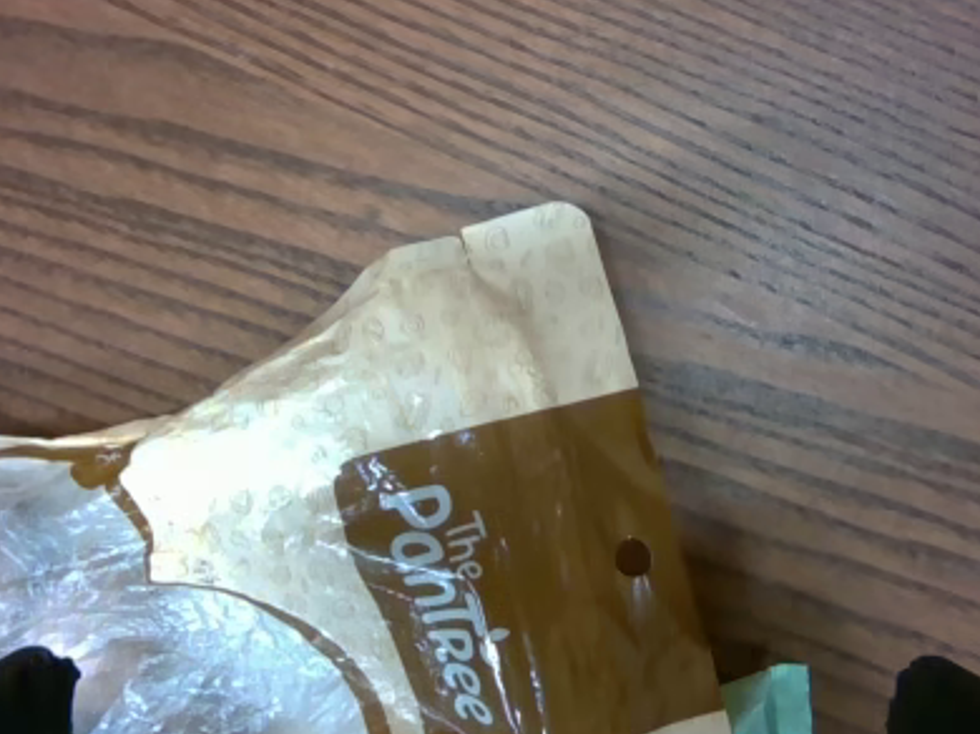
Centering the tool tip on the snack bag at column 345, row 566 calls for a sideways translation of 0.032 m left.
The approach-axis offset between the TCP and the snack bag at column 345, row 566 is 0.061 m.
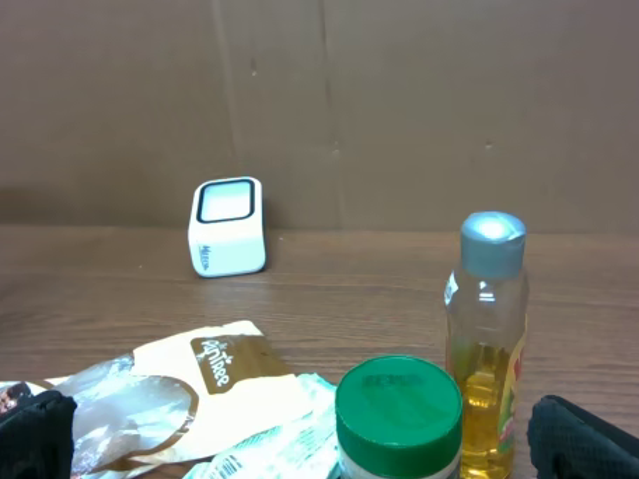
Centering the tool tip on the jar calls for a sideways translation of 0.043 m right.
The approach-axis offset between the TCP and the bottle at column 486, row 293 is 0.127 m.
